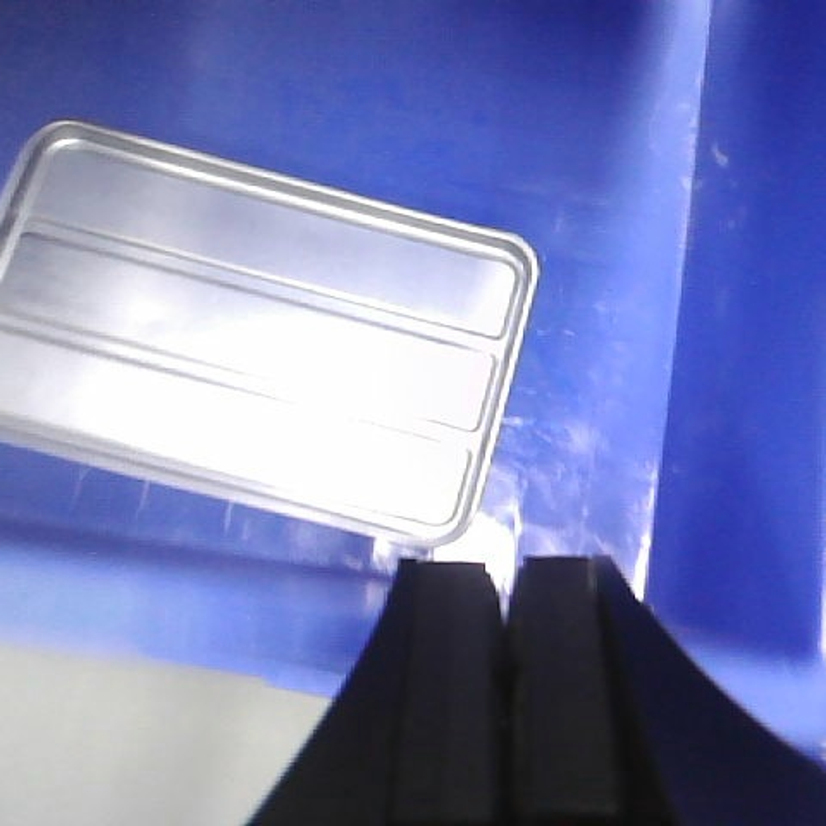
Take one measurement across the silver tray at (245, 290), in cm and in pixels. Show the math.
True size ≈ 13.9 cm
Edges: (194, 489), (276, 174)
Size in the image = √((276 − 194)² + (489 − 174)²) = 325 px
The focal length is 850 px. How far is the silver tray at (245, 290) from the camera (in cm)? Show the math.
Depth = focal length × true size ÷ size in the image = 850 × 13.9 ÷ 325 = 36.4 cm
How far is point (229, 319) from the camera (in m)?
0.358
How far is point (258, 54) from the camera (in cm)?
40.2
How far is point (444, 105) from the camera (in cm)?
39.7
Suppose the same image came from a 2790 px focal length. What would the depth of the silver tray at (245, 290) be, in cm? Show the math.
Depth = focal length × true size ÷ size in the image = 2790 × 13.9 ÷ 325 = 119.3 cm
